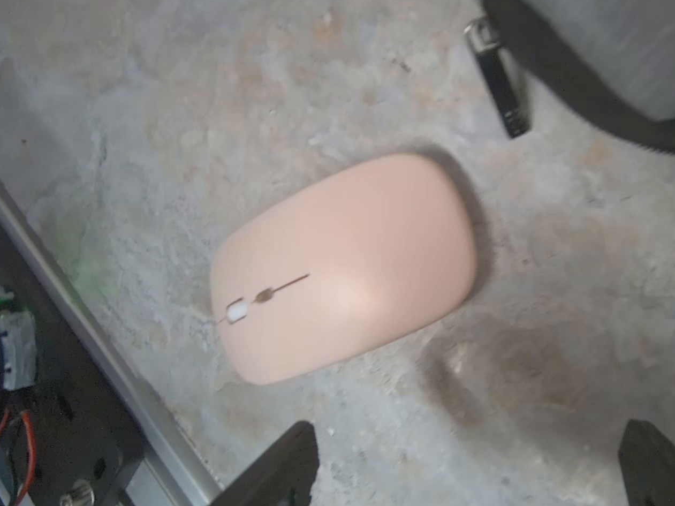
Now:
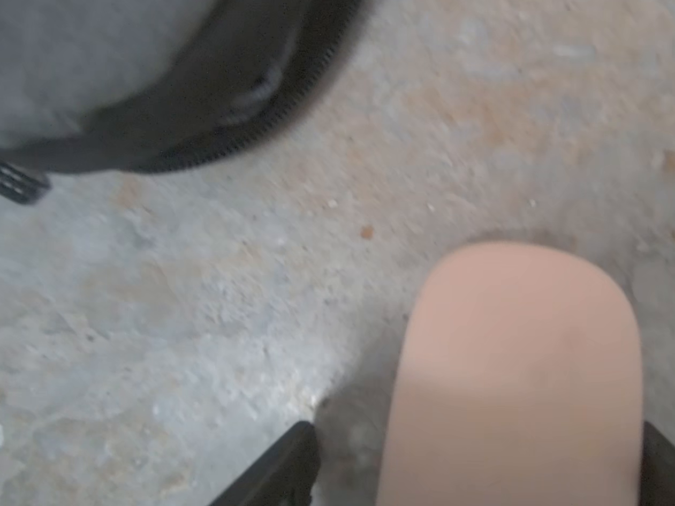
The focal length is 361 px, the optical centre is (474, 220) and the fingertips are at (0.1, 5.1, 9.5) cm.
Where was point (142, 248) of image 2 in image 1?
[591, 205]
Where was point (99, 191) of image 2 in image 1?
[570, 145]
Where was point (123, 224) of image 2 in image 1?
[582, 179]
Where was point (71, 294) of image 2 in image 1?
[521, 221]
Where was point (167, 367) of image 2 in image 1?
[580, 310]
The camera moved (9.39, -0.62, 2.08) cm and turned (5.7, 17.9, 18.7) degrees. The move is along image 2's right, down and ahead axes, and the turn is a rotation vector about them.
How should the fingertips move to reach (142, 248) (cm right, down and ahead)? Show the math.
Same point in image 1: (591, 205)
Lens distortion: small
With the camera's turn undone = (591, 205) rotated by (-5.7, -17.9, -18.7) degrees = (471, 223)
Disparity in x = 471 - 142 = 329 px
Pixels from centre = 471 - 474 = -3 px
Depth = (focal length × move right - pixels from centre × move ahead) / disparity = (361 × 9.39 - (-3) × 2.08) / 329 = (3389.79 - (-6.24)) / 329 = 3396.03 / 329 = 10.3 cm
Right of the camera = (x - centre x) × depth / focal length = (142 - 474) × 10.3 / 361 = -9.5 cm
Down from the camera = (y - centre y) × depth / focal length = (248 - 220) × 10.3 / 361 = 0.8 cm
From the fingertips = (right, down, depth) - fingertips = (-9.5, 0.8, 10.3) - (0.1, 5.1, 9.5) = (-9.6, -4.3, 0.8) cm
Would closing now pinch that exact spot? no
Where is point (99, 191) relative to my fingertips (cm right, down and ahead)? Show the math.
Same point in image 1: (570, 145)
Lens distortion: small
With the camera's turn undone = (570, 145) rotated by (-5.7, -17.9, -18.7) degrees = (434, 175)
Disparity in x = 434 - 99 = 335 px
Pixels from centre = 434 - 474 = -40 px
Depth = (focal length × move right - pixels from centre × move ahead) / disparity = (361 × 9.39 - (-40) × 2.08) / 335 = (3389.79 - (-83.2)) / 335 = 3472.99 / 335 = 10.4 cm
Right of the camera = (x - centre x) × depth / focal length = (99 - 474) × 10.4 / 361 = -10.8 cm
Down from the camera = (y - centre y) × depth / focal length = (191 - 220) × 10.4 / 361 = -0.8 cm
From the fingertips = (right, down, depth) - fingertips = (-10.8, -0.8, 10.4) - (0.1, 5.1, 9.5) = (-10.9, -5.9, 0.9) cm
Would closing now pinch that exact spot? no
